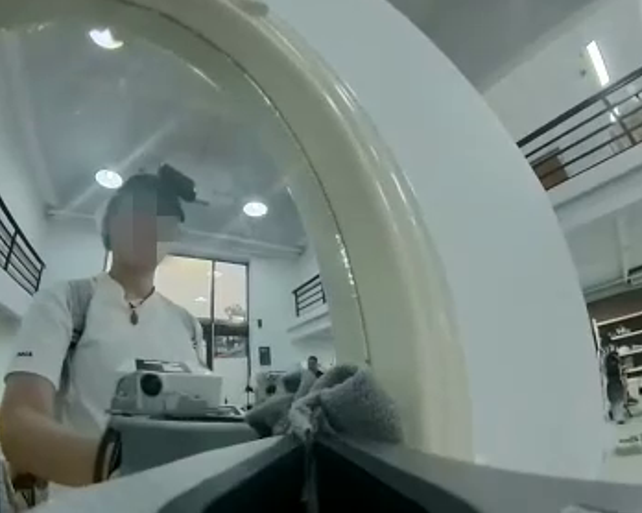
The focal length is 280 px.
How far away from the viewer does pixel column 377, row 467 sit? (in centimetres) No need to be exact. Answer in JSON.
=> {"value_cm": 7}
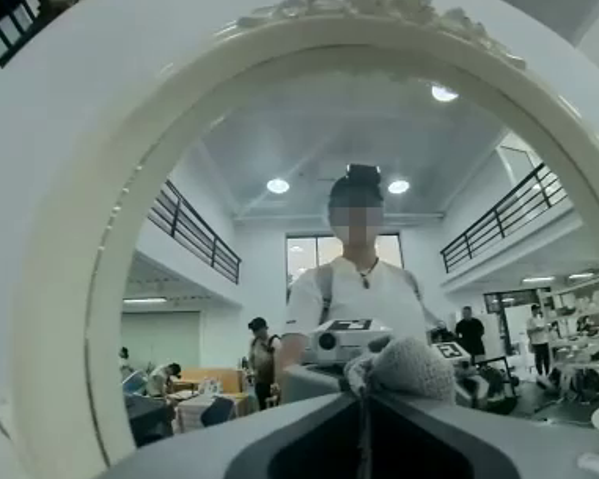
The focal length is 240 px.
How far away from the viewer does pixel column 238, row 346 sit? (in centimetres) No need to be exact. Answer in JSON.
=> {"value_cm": 544}
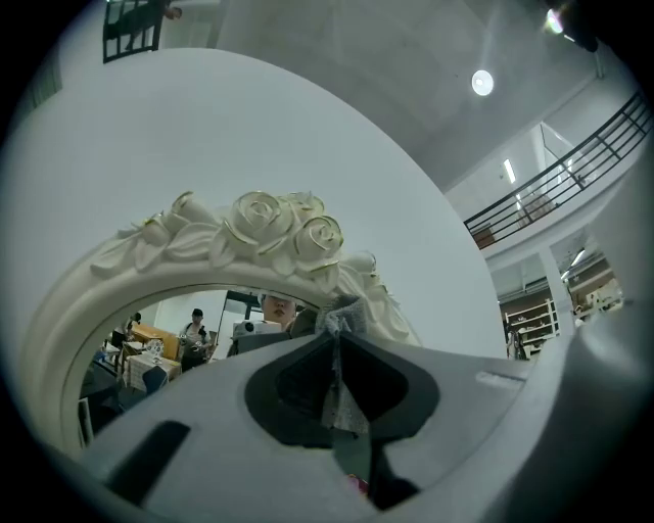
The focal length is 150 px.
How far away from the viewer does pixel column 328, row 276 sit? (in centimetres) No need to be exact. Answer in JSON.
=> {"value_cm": 13}
